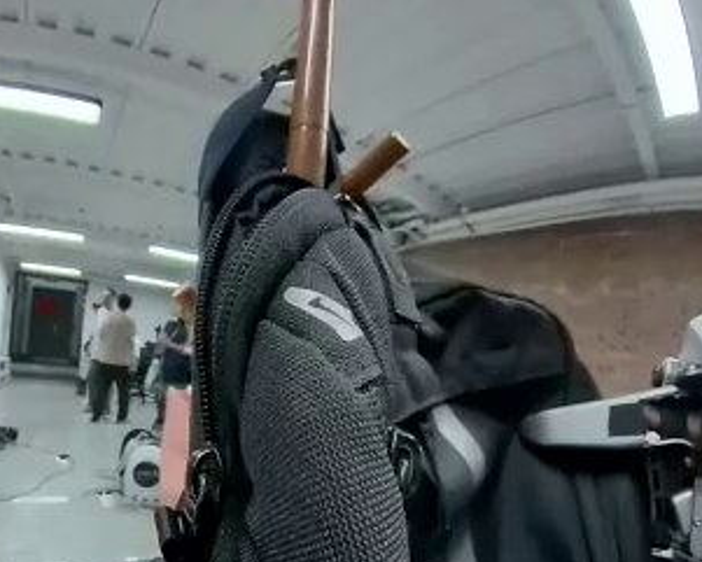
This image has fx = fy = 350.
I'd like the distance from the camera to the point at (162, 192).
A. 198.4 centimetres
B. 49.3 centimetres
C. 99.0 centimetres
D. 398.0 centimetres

D.

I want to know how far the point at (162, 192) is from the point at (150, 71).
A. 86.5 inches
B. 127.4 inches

A.

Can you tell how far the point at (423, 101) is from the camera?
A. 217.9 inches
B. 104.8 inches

B.

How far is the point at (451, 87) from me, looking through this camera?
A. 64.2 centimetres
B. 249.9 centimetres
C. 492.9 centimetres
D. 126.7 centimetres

B.

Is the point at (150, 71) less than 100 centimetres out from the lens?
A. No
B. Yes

A.

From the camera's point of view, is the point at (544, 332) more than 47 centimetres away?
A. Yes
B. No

B.

